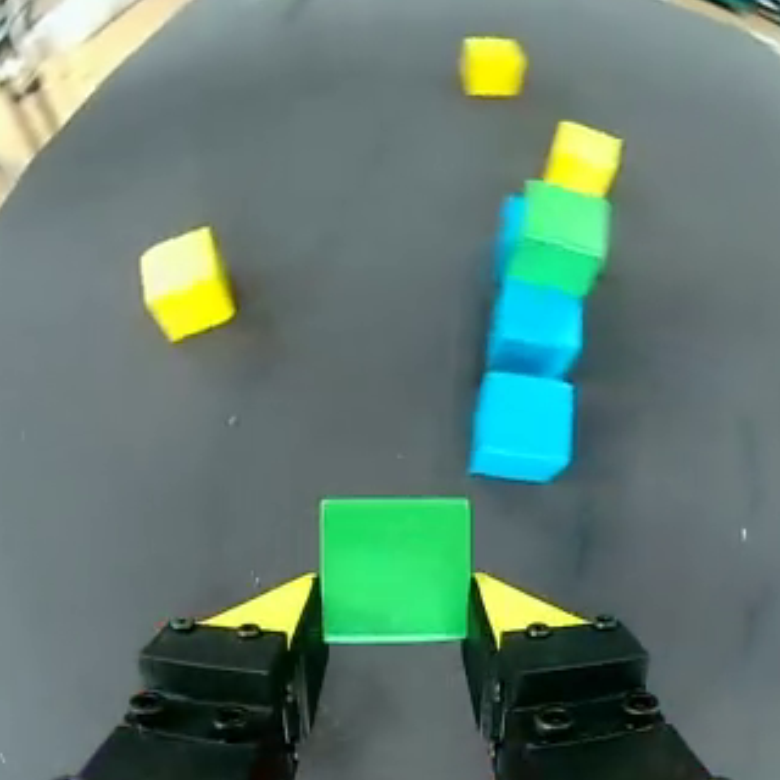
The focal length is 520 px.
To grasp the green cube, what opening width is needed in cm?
3.0 centimeters
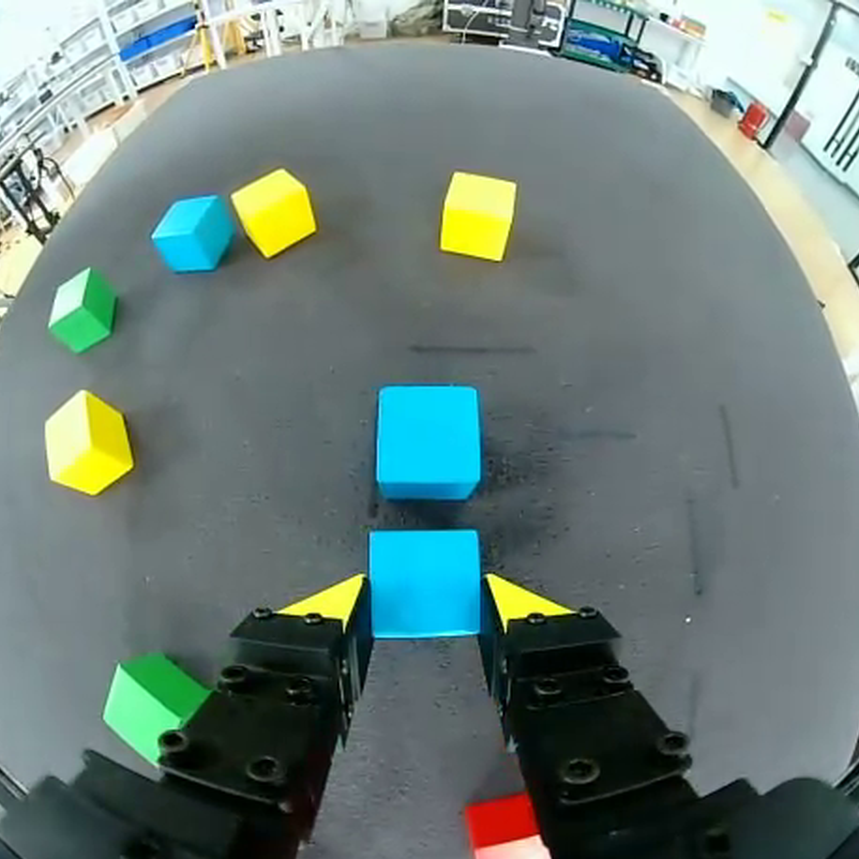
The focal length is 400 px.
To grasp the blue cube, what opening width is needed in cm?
3.0 centimeters
